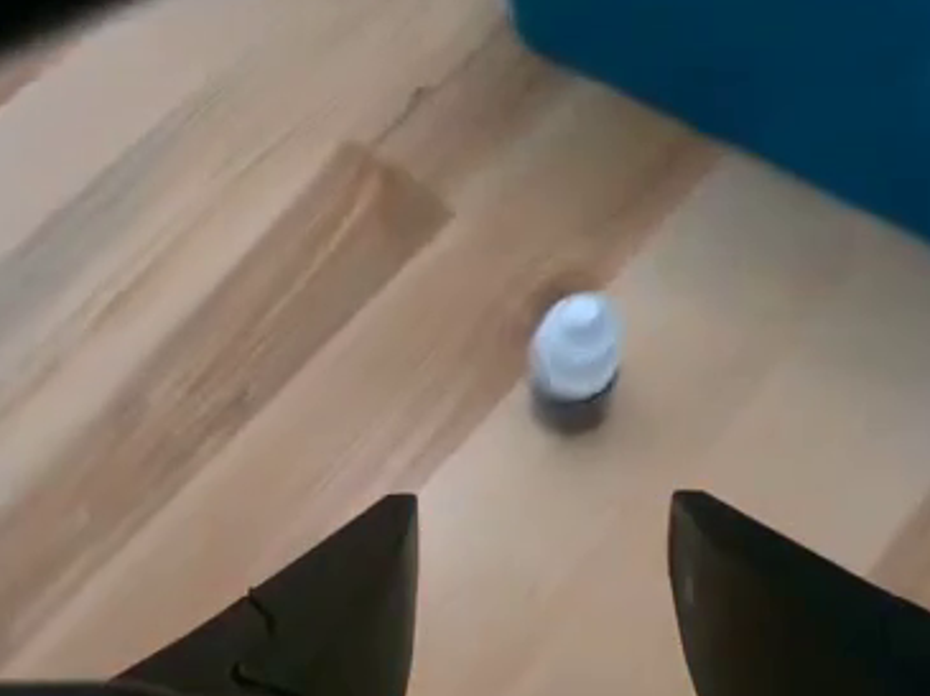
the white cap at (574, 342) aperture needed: 0.017 m
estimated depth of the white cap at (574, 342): 0.160 m
